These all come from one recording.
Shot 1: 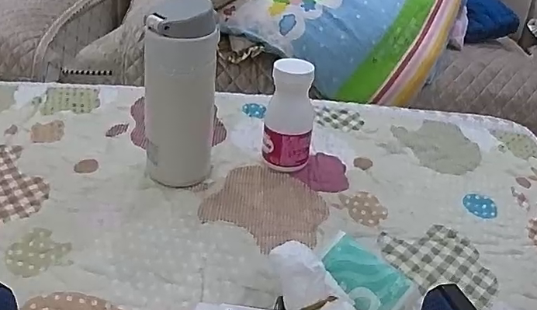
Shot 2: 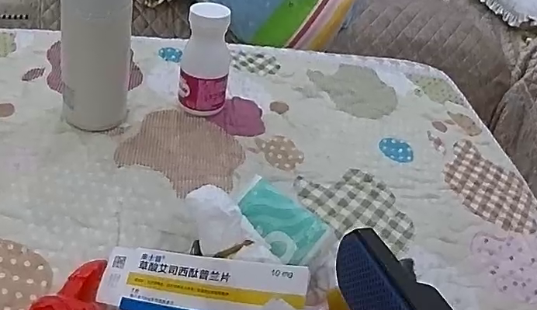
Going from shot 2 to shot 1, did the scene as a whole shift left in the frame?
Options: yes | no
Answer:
no
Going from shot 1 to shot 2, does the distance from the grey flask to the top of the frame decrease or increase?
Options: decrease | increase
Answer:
decrease
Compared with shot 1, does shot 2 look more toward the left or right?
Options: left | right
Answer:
right
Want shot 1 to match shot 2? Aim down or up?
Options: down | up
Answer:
down
